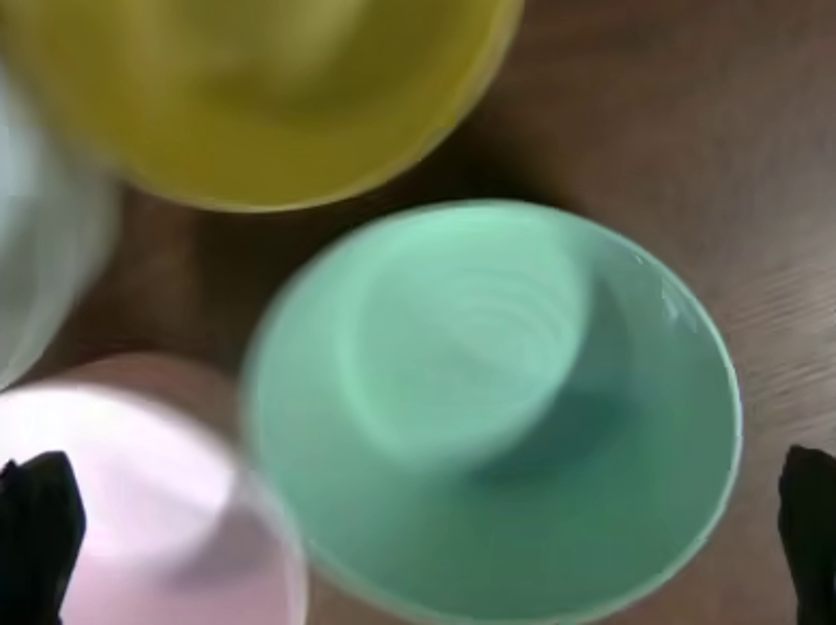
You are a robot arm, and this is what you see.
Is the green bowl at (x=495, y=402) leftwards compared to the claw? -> no
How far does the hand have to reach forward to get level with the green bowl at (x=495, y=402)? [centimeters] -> About 10.5 cm.
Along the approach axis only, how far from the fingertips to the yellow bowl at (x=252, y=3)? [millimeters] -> About 132 mm along the axis.
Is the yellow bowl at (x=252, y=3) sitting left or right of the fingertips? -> Pretty sure it's left.
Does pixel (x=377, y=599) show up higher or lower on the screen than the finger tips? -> In the image, pixel (x=377, y=599) appears lower than the finger tips.
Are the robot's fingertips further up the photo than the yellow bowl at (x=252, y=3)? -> No.
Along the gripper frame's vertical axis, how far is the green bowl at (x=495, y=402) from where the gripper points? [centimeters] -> It's 6.7 cm down.
